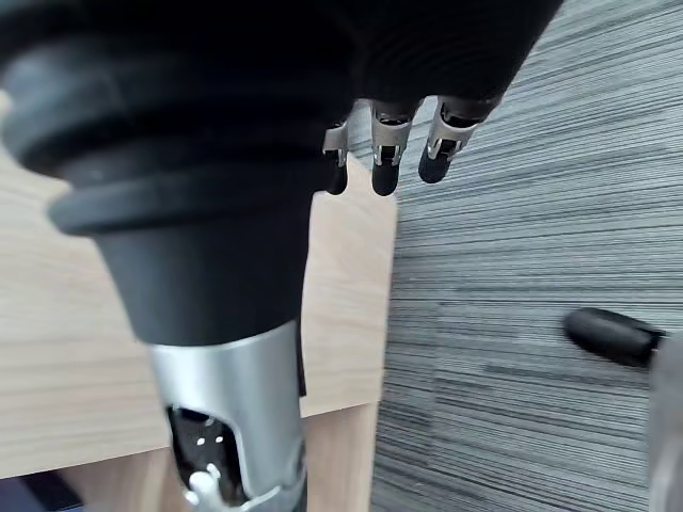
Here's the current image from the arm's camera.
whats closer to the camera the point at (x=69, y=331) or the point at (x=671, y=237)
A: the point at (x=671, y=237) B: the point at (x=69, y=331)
B: the point at (x=69, y=331)
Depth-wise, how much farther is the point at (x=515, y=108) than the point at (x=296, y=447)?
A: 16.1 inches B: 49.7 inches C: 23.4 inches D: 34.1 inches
C: 23.4 inches
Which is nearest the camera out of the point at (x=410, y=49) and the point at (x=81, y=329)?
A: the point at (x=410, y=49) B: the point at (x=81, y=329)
A: the point at (x=410, y=49)
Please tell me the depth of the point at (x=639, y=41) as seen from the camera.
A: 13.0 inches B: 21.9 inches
B: 21.9 inches
